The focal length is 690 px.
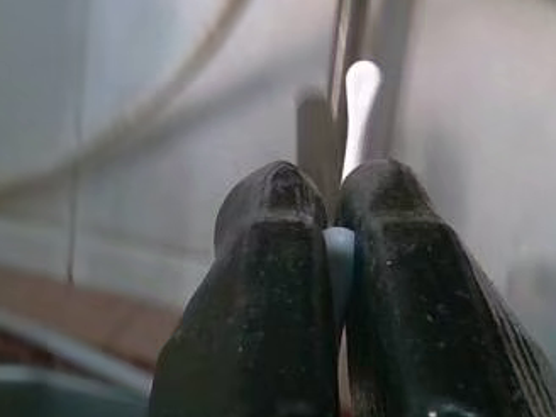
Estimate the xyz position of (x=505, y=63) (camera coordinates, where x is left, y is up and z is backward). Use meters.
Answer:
(-0.122, 0.079, -0.365)

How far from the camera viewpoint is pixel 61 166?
1.389ft

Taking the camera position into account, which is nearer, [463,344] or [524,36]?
[463,344]

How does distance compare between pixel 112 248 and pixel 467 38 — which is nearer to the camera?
pixel 467 38

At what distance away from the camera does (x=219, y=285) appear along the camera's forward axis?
2.82 inches

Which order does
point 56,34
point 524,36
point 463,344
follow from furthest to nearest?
point 56,34 → point 524,36 → point 463,344

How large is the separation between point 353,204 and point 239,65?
0.312 m

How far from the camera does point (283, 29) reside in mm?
378

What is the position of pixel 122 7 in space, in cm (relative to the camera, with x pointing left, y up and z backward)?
(9.3, 12.0, -39.4)

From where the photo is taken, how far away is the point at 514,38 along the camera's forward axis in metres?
0.360

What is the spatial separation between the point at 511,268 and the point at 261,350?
0.345 metres

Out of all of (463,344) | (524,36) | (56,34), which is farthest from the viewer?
(56,34)

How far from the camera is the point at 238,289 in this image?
68 millimetres

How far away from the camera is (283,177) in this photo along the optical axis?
0.317 ft

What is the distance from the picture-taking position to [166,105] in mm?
404

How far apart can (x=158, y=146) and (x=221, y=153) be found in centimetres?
4.0

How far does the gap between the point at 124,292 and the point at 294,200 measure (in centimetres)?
37.6

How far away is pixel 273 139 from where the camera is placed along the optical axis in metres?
0.397

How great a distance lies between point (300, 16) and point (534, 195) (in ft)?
0.540

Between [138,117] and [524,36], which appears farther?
[138,117]

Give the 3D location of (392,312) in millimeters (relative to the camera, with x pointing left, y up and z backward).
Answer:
(-11, -10, -66)

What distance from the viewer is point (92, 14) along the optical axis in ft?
1.307

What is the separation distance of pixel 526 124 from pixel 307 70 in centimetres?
12.4
